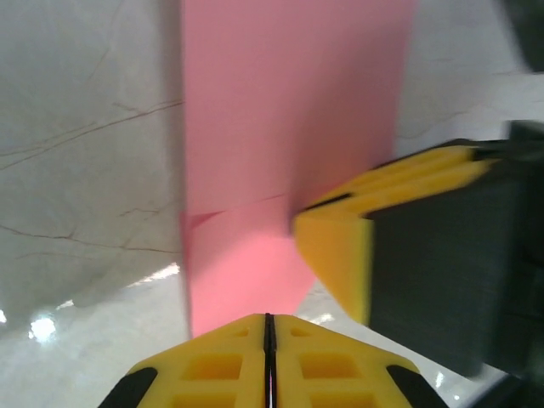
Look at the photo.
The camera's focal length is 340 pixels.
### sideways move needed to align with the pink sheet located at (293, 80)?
Right by 0.8 cm.

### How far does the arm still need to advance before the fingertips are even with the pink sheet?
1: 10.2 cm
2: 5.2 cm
2: 5.2 cm

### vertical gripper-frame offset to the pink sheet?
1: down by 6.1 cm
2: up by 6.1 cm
2: up by 6.1 cm

